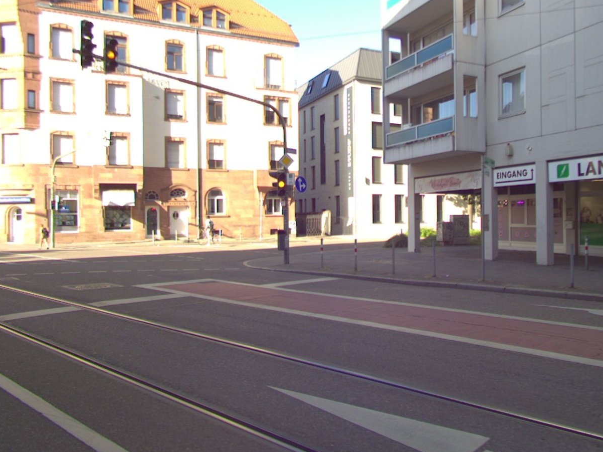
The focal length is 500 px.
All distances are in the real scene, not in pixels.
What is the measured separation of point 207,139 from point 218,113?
6.34m

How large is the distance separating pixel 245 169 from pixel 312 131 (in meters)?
14.6

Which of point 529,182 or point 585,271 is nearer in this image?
point 585,271

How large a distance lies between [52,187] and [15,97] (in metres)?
6.14

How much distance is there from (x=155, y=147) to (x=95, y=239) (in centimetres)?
756

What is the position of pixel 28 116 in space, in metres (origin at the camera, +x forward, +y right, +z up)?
(33.69, -17.92, 7.04)

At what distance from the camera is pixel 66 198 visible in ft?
115

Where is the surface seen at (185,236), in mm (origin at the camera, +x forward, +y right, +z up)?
(38115, -8667, -770)

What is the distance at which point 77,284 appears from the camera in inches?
491

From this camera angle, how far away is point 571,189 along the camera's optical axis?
1876 cm

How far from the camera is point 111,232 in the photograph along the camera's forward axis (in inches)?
1423

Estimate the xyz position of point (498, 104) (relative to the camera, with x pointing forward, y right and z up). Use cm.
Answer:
(1665, 676, 401)

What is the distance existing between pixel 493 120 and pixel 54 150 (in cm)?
2936

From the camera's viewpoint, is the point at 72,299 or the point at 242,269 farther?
the point at 242,269

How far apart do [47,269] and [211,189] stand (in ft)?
72.2

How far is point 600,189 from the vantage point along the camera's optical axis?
62.7 feet

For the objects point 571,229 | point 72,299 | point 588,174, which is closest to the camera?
point 72,299

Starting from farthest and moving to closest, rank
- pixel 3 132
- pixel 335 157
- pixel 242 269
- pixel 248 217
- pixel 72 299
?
pixel 335 157 → pixel 248 217 → pixel 3 132 → pixel 242 269 → pixel 72 299

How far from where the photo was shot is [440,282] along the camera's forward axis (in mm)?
12185

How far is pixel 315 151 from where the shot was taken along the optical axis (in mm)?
51106

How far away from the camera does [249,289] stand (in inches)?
451

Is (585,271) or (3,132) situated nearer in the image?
(585,271)

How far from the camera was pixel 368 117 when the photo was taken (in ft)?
143
